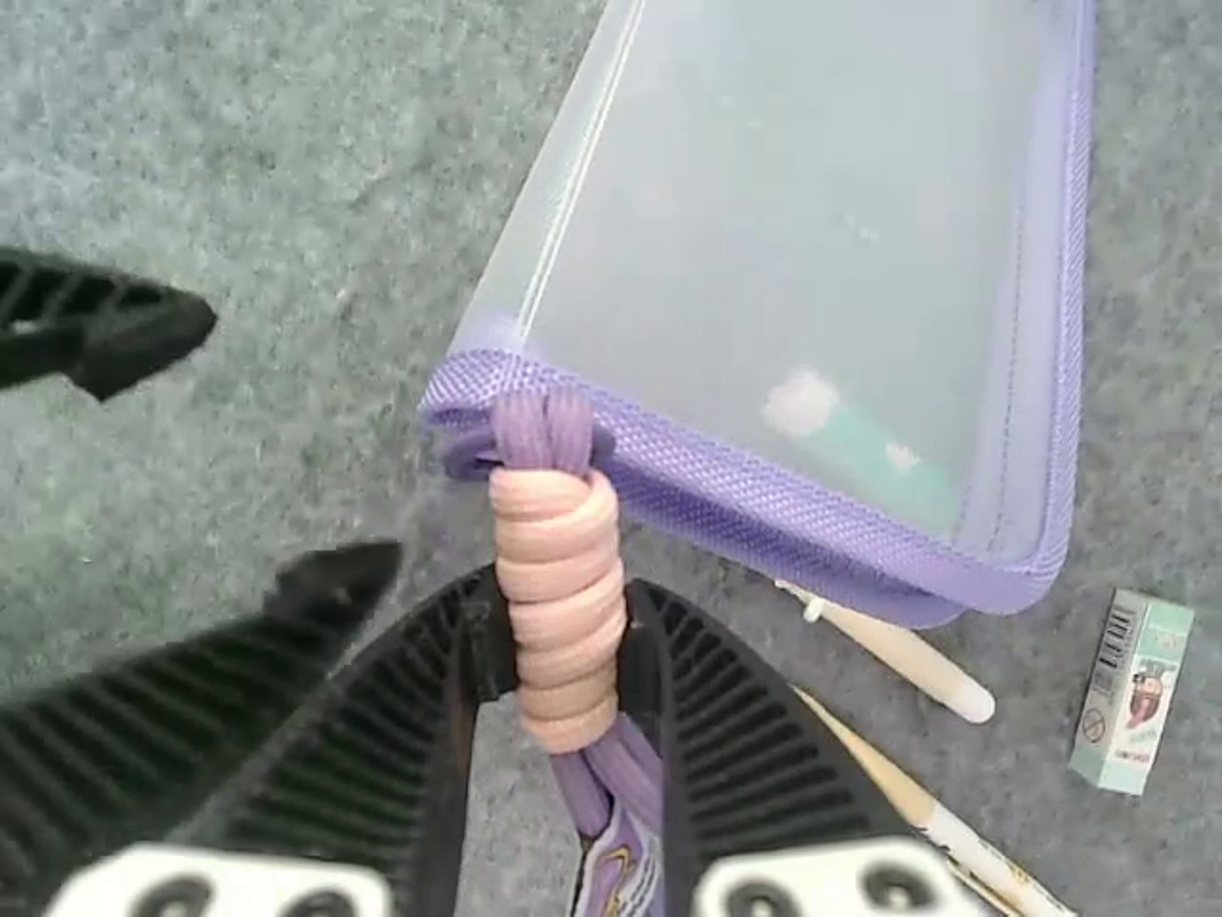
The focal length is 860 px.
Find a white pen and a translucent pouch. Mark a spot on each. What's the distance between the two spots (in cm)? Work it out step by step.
White pen: pixel (898, 660), depth ≈ 27.1 cm
Translucent pouch: pixel (821, 251), depth ≈ 26.2 cm
Gap across the image ≈ 12.8 cm
Depth gap = 27.1 - 26.2 = 0.9 cm
Straight-line distance = √(gap across the image² + depth gap²) = √(12.8² + 0.9²) = 12.8 cm
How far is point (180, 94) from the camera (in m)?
0.249
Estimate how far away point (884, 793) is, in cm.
8.7
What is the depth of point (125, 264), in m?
0.249
